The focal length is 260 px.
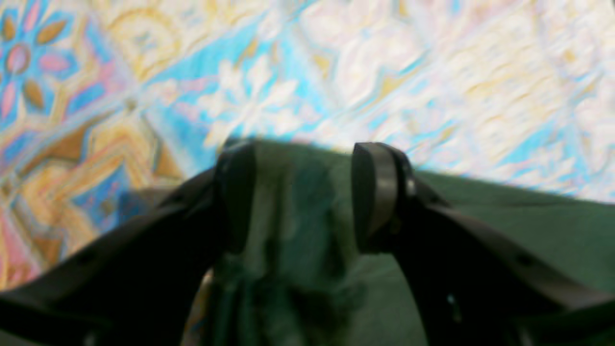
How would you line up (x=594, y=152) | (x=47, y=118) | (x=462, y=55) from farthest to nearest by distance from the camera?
1. (x=594, y=152)
2. (x=462, y=55)
3. (x=47, y=118)

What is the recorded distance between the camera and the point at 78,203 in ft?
0.461

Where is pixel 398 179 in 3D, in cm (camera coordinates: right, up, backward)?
(2.7, -0.1, -8.4)

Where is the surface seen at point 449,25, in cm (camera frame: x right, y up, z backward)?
(9.9, 10.8, -18.7)

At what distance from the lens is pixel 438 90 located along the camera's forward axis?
0.611ft

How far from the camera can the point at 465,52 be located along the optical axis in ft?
0.627

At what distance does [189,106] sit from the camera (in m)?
0.150

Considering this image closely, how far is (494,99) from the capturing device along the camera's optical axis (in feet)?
0.651

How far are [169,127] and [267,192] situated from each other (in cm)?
6.7

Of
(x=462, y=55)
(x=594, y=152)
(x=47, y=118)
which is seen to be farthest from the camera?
(x=594, y=152)

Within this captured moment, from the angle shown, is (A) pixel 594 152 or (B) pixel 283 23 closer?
(B) pixel 283 23

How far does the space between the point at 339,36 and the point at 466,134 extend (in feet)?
0.382

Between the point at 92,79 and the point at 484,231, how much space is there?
0.189m

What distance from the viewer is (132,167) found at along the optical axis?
14.5cm

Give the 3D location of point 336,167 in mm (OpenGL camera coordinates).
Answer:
(14, 5, -157)

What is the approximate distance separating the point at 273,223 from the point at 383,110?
104 millimetres

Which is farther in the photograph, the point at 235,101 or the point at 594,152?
the point at 594,152

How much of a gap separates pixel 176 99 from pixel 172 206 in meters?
0.097

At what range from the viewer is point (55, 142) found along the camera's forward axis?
13.7cm

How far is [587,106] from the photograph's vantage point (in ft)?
0.733

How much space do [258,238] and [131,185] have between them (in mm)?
77

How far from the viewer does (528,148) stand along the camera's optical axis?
0.209m

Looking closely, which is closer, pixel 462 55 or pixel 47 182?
pixel 47 182
